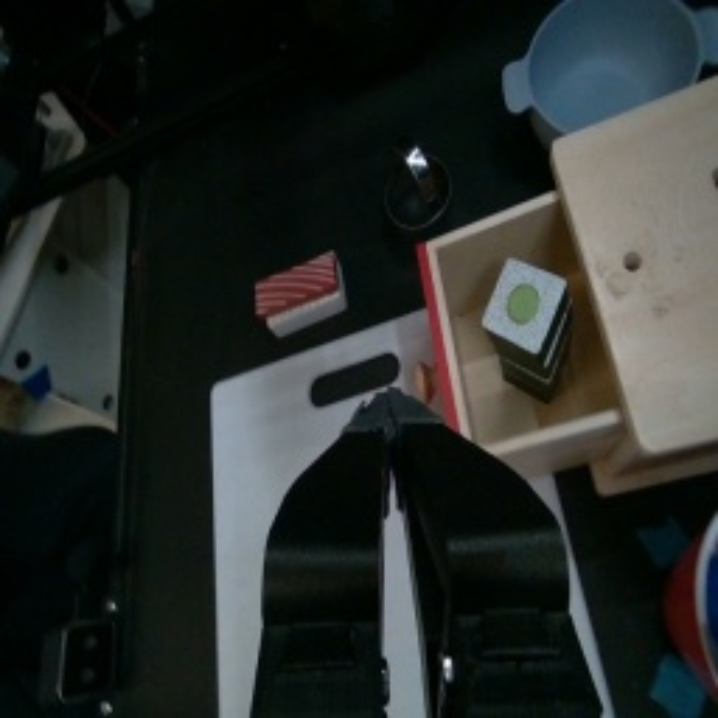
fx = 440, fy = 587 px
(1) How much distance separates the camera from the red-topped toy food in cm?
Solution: about 38.9 centimetres
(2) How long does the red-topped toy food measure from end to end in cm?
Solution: about 8.1 centimetres
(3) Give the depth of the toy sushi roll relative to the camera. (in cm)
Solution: about 26.3 centimetres
